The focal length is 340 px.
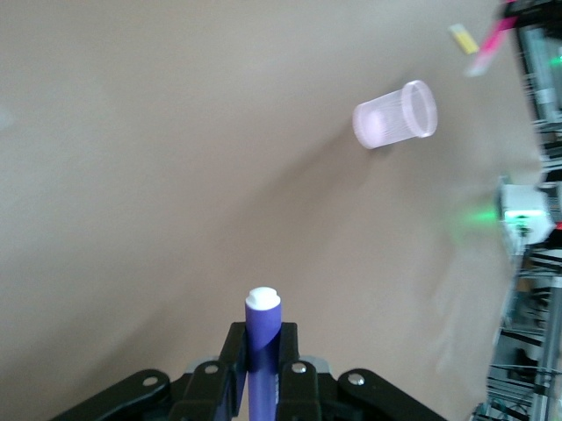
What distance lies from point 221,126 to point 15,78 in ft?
0.628

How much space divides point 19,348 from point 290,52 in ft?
1.510

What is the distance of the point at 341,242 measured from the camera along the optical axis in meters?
0.522

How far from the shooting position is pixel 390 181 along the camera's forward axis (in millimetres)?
635

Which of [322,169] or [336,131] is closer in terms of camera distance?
[322,169]

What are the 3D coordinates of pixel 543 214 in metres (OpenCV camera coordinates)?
(0.780, 0.000, 1.010)

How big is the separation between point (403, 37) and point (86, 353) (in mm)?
802

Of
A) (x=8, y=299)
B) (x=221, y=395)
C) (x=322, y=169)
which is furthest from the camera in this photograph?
(x=322, y=169)

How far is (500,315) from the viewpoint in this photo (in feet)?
3.165

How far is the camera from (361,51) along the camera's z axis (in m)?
0.616

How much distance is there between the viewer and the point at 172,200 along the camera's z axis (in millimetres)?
348

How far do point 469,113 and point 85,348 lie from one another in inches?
41.51

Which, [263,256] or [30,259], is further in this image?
[263,256]

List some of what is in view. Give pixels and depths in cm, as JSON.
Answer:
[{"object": "purple pen", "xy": [261, 320], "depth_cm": 14.8}]

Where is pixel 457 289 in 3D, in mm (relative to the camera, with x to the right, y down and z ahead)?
(405, 176, 786)

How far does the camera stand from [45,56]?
286 millimetres

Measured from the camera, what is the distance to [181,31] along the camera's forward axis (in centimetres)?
37.5

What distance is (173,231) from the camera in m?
0.346
